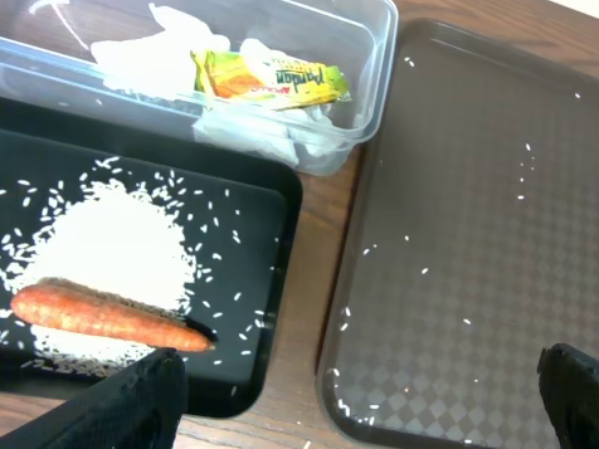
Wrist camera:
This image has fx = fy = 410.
> fingers to the carrot seen at (53,306) how far
(Unit: centimetres) Just the number.
27.1
> how far till the fingertips are even with the black tray seen at (492,266)
(Unit: centimetres) Just the number.
25.5
> how much to nudge the hand left or right for the black tray seen at (492,266)
(Unit: centimetres) Just the number. Positive means right.
+12.3
